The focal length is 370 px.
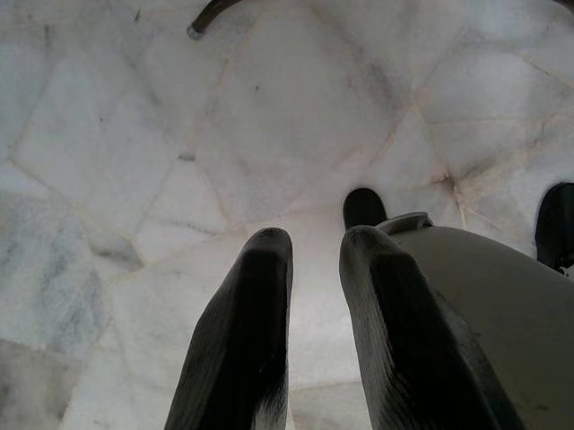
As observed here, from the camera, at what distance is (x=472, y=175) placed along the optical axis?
61.9 centimetres

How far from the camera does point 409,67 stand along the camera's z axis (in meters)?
0.624

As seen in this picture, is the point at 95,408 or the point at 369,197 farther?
the point at 95,408

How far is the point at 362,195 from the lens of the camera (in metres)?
0.643

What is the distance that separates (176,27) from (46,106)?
322mm

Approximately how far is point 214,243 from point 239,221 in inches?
2.52

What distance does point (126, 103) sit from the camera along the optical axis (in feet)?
2.336

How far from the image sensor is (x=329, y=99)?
0.646 m

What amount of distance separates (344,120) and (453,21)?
0.238m

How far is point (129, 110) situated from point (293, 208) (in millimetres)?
373

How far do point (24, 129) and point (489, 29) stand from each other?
2.971ft

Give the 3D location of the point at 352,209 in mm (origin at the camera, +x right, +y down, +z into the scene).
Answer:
(107, -10, 644)

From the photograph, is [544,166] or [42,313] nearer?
[544,166]

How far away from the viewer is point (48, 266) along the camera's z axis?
2.545 feet

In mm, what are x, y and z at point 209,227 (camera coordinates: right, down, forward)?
(-154, 25, 699)

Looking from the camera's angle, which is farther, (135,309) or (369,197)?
(135,309)

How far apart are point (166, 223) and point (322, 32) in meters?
0.454

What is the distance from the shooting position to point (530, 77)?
0.598 m

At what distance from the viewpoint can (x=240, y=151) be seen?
677mm

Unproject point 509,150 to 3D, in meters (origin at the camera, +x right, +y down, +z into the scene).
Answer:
(0.363, -0.108, 0.608)

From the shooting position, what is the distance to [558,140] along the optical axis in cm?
59.6
